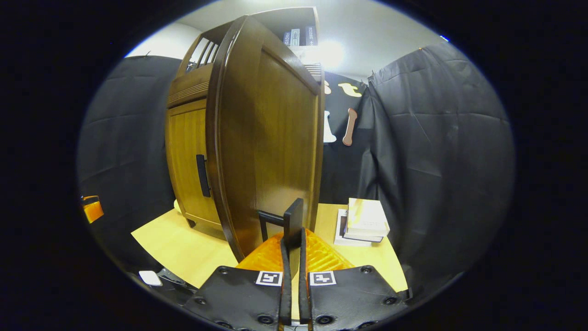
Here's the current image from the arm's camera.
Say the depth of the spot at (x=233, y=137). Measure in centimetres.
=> 9.9 cm.
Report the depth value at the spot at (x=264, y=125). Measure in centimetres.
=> 13.3 cm.
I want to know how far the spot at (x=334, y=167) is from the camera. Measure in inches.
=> 38.6 in.
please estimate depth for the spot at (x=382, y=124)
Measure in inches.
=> 38.4 in.
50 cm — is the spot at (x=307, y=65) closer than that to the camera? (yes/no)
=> Yes.
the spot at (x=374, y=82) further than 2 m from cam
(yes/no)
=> No.
